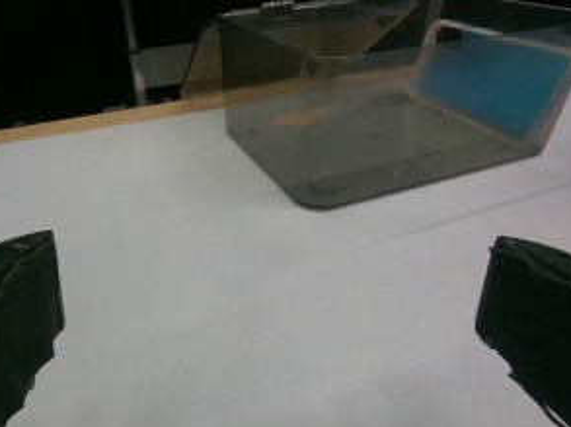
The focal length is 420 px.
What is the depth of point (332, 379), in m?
0.179
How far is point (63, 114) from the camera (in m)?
1.700
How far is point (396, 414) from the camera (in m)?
0.166
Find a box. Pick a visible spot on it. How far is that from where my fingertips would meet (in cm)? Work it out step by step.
Where the fingertips would meet: pixel (268, 258), depth ~ 11.2 cm
Box: pixel (404, 108), depth ~ 25.3 cm
Forward = object depth - fingertip depth = 25.3 - 11.2 = 14.1 cm
Right of the fingertips ~ 9.5 cm
Down from the fingertips ~ -8.2 cm
Total distance = sqrt(forward**2 + right**2 + down**2) = sqrt(14.1**2 + 9.5**2 + (-8.2)**2) = 18.9 cm
